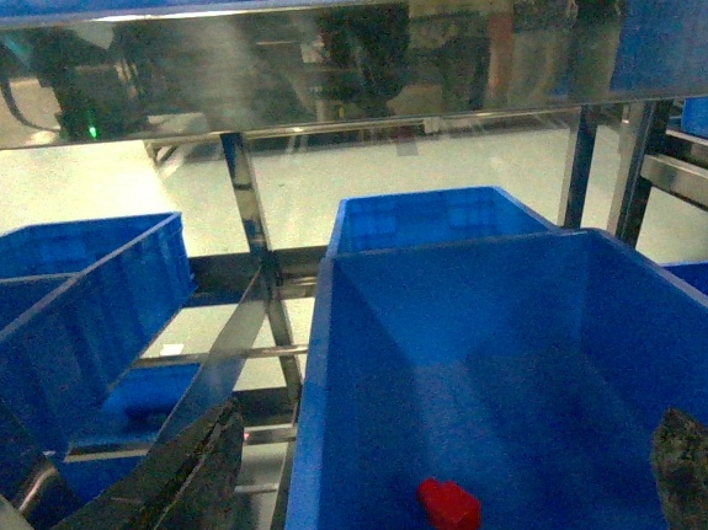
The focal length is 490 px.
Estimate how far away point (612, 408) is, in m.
0.563
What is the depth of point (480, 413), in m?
0.574
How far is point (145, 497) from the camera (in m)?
0.070
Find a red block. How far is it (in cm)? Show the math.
Position in the image: (450, 507)
Endpoints: (432, 524), (465, 491)
Size in pixels = √((465 - 432)² + (524 - 491)²) = 47 px
True size ≈ 4.1 cm
Depth = focal length · true size / size in pixels = 490 · 4.1 / 47 = 42.7 cm
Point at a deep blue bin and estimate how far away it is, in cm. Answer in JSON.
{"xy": [591, 320], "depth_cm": 63.4}
